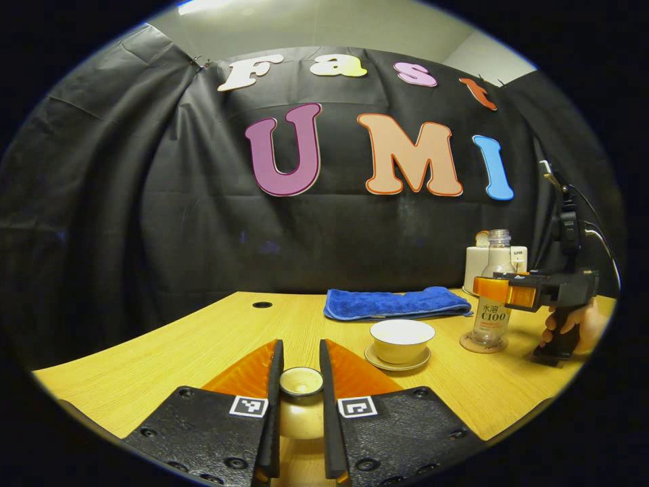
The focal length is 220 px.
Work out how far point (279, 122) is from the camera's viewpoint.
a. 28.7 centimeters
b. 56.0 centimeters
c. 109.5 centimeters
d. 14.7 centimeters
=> b. 56.0 centimeters
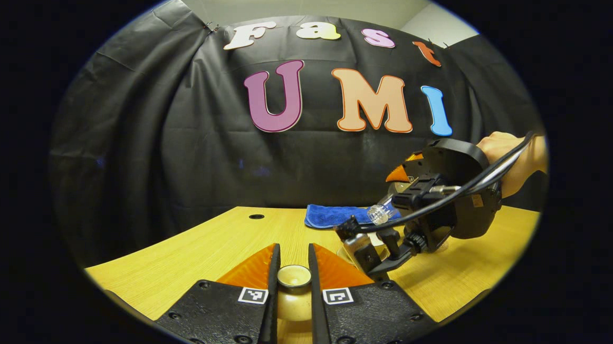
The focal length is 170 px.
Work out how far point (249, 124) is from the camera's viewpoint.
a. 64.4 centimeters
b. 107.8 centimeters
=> a. 64.4 centimeters
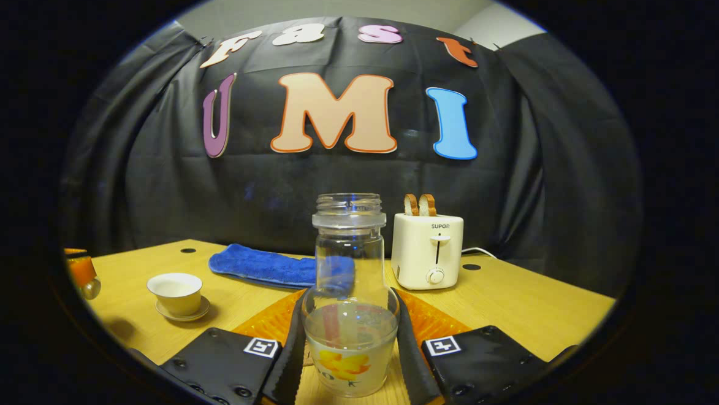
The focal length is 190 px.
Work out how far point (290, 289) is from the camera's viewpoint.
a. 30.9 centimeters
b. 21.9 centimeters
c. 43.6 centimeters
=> a. 30.9 centimeters
